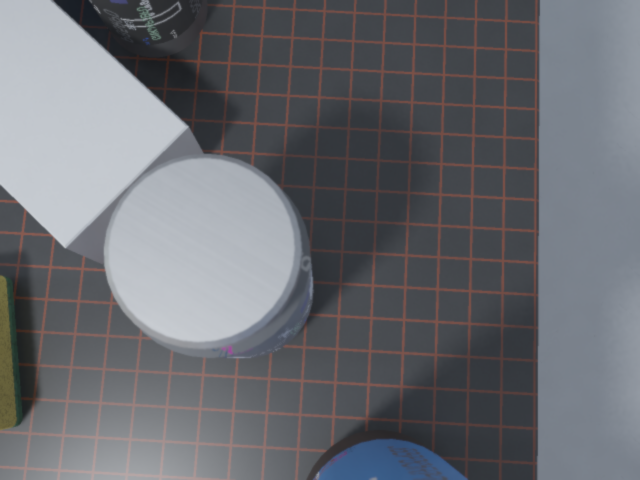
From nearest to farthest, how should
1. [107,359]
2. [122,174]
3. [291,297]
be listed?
[291,297] → [122,174] → [107,359]

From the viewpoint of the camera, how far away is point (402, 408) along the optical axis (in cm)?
33.7

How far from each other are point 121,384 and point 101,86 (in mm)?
141

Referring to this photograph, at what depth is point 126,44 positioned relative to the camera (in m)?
0.359

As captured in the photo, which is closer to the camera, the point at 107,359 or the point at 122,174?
the point at 122,174

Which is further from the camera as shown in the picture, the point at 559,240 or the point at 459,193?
the point at 559,240

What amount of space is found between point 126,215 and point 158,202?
0.010m

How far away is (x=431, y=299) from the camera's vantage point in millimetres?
346

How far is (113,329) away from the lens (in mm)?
344

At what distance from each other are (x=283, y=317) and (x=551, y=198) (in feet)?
2.897

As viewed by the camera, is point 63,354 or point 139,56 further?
point 139,56

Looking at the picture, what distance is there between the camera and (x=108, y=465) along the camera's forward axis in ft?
1.092

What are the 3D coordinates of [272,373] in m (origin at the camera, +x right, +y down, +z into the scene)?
(-0.023, 0.065, 0.340)

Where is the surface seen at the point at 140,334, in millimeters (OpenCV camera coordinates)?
(-88, 46, 343)

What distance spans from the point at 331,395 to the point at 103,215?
0.136 meters

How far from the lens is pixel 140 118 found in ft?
1.006

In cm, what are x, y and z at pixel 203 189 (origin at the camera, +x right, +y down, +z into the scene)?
(-3.6, -1.5, 21.3)

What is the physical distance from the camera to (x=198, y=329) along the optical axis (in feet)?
0.675

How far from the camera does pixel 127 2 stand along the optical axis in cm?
31.1

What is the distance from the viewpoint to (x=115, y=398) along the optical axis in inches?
13.31

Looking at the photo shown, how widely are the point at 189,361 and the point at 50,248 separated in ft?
0.298

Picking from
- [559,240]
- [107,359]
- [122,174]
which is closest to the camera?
[122,174]

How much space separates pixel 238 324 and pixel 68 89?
0.163 metres
